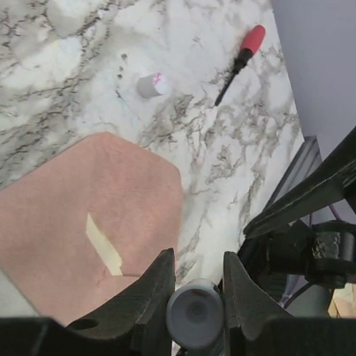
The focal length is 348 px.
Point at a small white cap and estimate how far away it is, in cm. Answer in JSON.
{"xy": [152, 85], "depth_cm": 31.4}
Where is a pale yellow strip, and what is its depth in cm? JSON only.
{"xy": [104, 246], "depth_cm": 28.6}
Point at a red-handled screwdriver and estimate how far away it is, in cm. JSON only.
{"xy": [252, 42], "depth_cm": 47.8}
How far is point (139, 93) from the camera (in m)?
0.324
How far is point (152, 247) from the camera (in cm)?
33.6
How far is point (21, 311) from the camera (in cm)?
23.4
